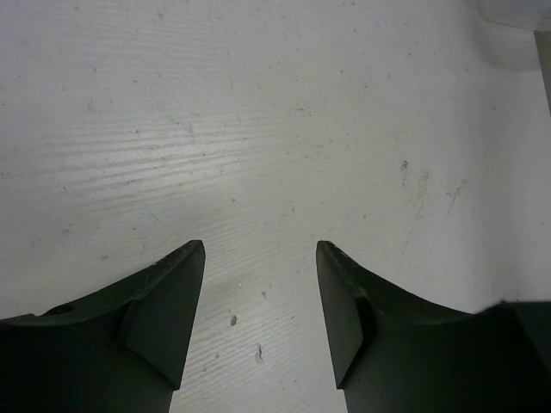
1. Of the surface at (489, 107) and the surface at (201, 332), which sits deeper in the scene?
The surface at (489, 107) is further away.
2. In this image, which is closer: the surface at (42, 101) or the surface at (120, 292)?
The surface at (120, 292) sits closer.
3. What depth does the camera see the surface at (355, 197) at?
Its depth is about 10.1in.
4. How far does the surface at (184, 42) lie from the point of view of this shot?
Approximately 7.5in.
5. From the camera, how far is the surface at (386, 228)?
10.7in, roughly.
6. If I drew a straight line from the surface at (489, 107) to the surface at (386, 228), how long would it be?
My estimate is 9.6in.
